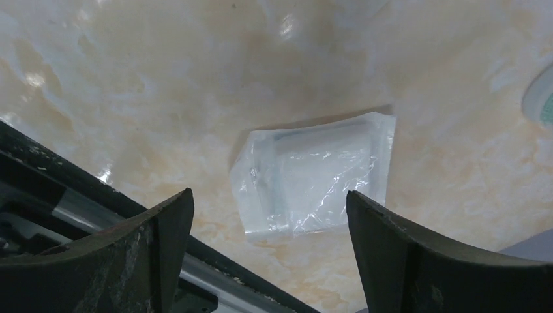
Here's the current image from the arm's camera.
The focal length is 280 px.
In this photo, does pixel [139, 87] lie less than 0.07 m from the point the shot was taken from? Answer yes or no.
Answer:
No
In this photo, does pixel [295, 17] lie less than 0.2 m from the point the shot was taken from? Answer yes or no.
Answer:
Yes
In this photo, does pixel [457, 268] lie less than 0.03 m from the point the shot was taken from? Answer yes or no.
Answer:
No
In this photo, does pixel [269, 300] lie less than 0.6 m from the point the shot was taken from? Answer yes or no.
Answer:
Yes
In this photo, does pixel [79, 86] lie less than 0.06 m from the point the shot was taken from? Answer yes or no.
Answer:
No
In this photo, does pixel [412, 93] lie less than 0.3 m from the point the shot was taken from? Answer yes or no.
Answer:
Yes
